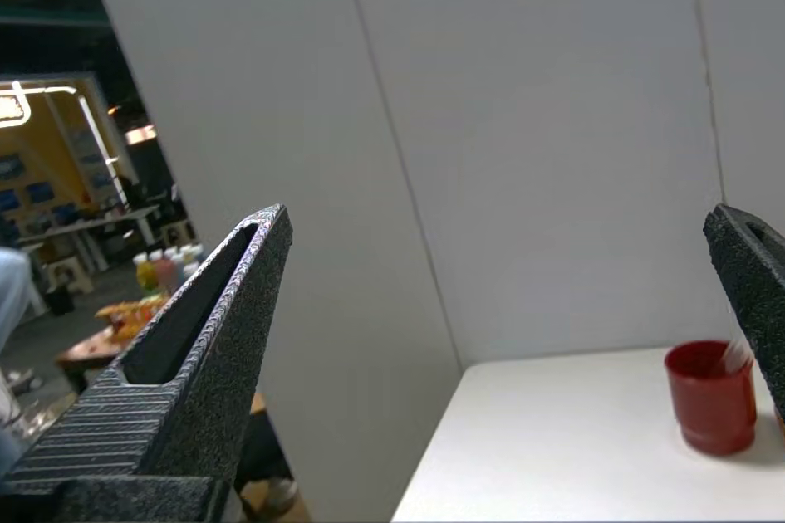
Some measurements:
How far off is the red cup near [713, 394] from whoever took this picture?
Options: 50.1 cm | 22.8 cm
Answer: 50.1 cm
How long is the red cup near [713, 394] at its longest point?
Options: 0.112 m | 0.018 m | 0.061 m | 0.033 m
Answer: 0.112 m
